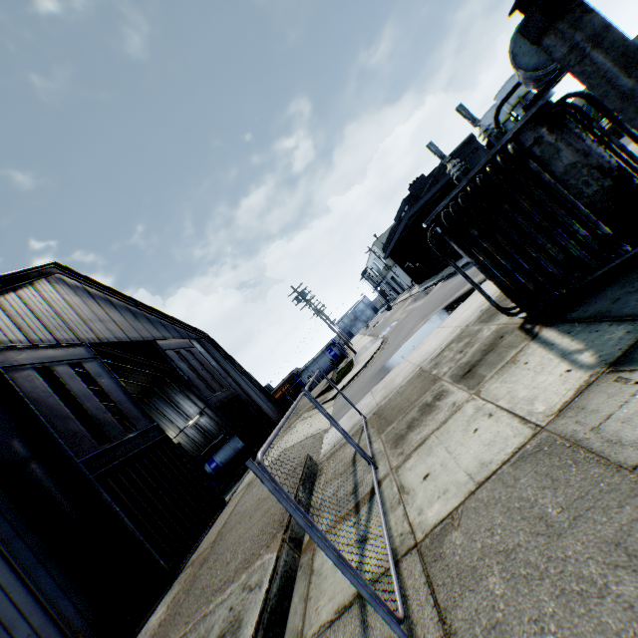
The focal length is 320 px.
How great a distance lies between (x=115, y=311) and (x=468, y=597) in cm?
2333

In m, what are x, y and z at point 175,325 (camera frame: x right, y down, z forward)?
(-11.93, 0.54, 26.61)

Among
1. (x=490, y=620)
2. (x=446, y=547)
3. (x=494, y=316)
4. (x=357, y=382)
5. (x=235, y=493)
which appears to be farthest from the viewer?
(x=357, y=382)

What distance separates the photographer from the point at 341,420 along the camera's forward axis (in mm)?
12859

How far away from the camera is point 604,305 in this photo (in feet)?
16.0

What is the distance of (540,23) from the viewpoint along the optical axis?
3211mm

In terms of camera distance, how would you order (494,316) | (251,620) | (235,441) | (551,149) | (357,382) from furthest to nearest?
(235,441) → (357,382) → (494,316) → (551,149) → (251,620)

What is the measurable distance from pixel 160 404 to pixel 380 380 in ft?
81.1

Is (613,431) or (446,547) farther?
(446,547)

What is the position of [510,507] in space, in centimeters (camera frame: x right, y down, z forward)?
(195, 192, 325)

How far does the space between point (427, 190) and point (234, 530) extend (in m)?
32.2

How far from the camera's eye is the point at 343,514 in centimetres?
602

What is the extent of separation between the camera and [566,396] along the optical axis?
154 inches

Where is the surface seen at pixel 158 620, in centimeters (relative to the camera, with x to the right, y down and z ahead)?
(-405, 758, 802)

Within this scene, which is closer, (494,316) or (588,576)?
(588,576)

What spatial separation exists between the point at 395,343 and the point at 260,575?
15.6m

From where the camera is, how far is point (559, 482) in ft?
10.00

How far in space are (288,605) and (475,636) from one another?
137 inches

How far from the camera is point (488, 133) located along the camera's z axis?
222 inches

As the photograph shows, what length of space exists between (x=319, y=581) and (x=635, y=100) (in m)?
7.06

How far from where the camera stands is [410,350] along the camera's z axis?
1444 cm

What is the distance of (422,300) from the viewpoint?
2733 cm

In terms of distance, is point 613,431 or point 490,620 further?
point 613,431
